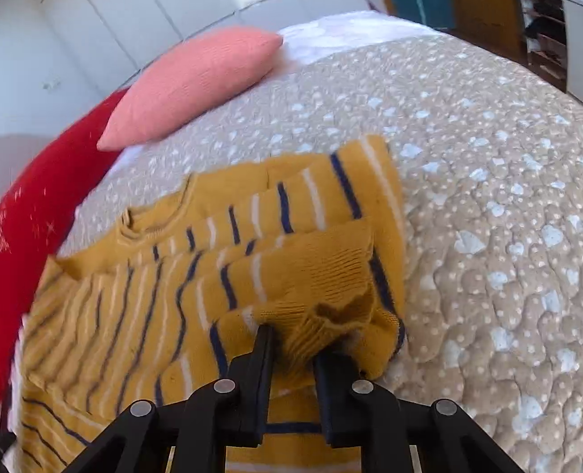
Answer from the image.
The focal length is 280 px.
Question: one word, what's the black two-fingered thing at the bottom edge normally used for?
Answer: Gripping

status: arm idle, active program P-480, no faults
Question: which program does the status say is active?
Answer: Program P-480

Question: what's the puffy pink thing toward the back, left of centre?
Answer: It's a pink cushion.

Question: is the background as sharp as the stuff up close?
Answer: No, the far end of the view looks softer and blurrier than the near part.

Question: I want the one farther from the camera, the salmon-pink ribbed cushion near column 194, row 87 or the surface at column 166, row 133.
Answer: Of the salmon-pink ribbed cushion near column 194, row 87 and the surface at column 166, row 133, the one farther from the camera is the surface at column 166, row 133.

